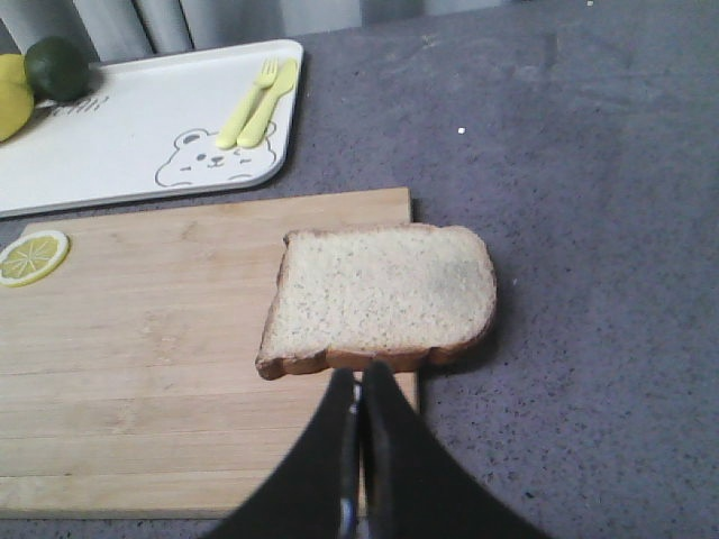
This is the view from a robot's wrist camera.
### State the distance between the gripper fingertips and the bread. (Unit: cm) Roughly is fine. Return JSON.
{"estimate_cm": 22}

